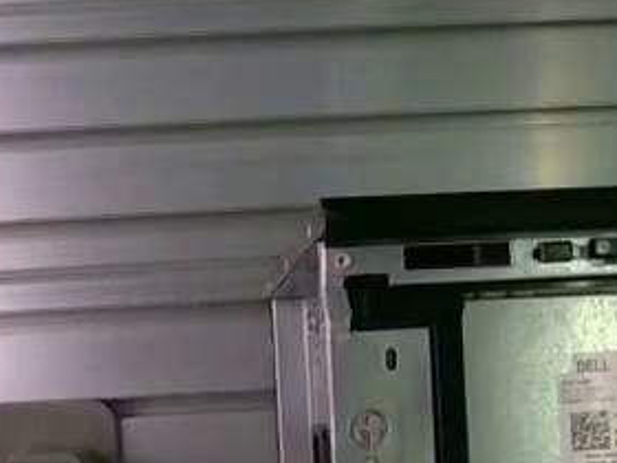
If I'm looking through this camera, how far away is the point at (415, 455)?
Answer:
0.211m.
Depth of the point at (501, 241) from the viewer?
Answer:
0.224m.
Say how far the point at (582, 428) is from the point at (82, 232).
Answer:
0.231m.
